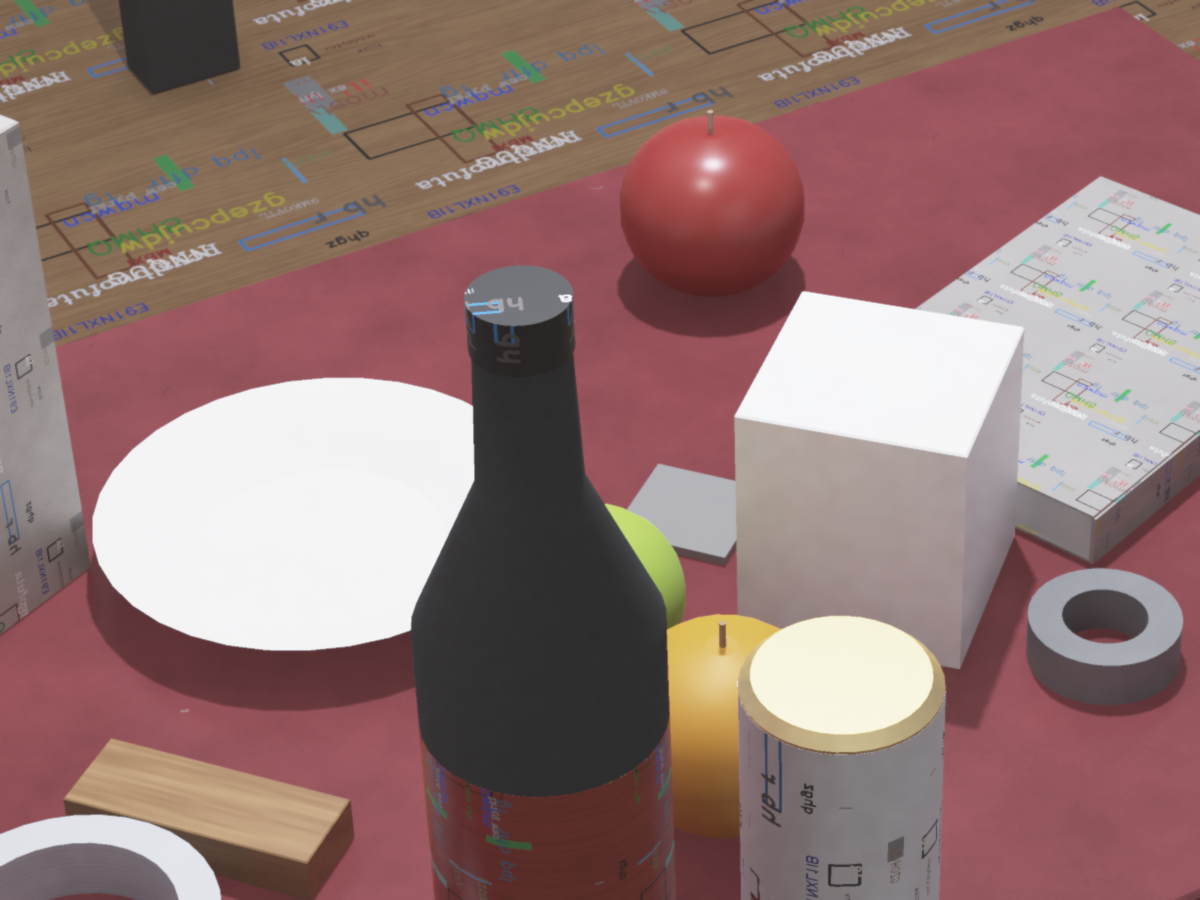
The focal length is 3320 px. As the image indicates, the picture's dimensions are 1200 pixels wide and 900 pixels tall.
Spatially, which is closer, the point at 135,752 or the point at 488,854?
the point at 488,854

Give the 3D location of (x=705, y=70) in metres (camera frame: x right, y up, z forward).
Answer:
(0.100, 0.358, 3.131)

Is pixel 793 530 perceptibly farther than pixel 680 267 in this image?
No

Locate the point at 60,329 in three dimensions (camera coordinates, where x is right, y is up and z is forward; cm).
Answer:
(-45.8, 10.2, 281.7)

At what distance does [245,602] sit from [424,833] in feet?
0.49

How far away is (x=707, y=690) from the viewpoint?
113.1 cm

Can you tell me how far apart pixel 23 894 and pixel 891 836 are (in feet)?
1.02

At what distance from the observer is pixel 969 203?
1505mm

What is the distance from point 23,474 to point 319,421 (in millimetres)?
148

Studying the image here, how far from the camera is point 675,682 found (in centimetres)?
113.6

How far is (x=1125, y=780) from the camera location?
1.19 m

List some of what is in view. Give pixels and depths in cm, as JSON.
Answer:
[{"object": "block", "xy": [222, 815], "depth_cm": 116.4}, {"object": "box", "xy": [879, 470], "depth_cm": 120.0}]

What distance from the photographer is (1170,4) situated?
320.1cm

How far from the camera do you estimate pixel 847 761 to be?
1032 mm

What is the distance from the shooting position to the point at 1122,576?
1253 millimetres

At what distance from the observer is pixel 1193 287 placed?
140.2 cm

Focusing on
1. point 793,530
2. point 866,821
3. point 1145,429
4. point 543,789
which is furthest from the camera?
point 1145,429
